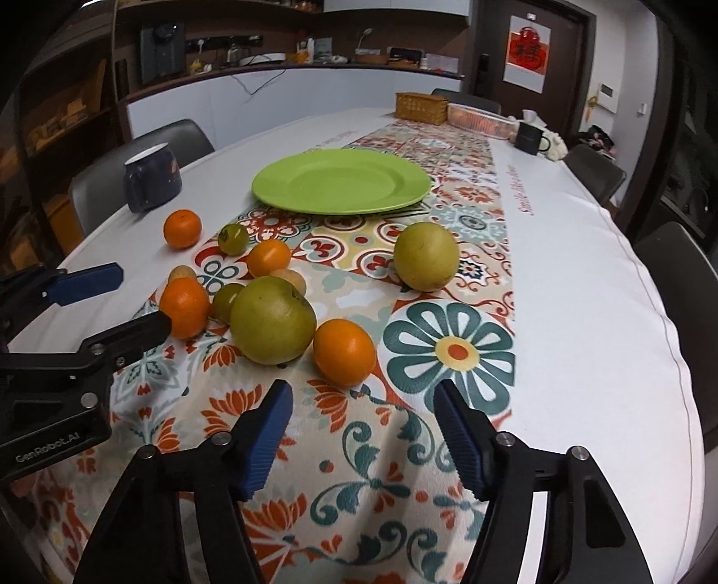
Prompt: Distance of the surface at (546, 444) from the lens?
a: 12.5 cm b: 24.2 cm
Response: a

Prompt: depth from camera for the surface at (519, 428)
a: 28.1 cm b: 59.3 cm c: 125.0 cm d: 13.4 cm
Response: d

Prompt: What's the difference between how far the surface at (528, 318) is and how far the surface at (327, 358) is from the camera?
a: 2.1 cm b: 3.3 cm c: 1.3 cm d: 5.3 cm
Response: d

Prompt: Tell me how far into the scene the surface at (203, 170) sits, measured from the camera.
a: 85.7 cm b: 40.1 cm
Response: b

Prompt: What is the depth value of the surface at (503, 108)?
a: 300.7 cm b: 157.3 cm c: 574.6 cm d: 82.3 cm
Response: b

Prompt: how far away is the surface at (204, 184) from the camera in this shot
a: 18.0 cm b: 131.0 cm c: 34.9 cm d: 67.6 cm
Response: c

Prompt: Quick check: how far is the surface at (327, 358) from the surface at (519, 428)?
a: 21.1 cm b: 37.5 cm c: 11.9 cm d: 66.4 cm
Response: c

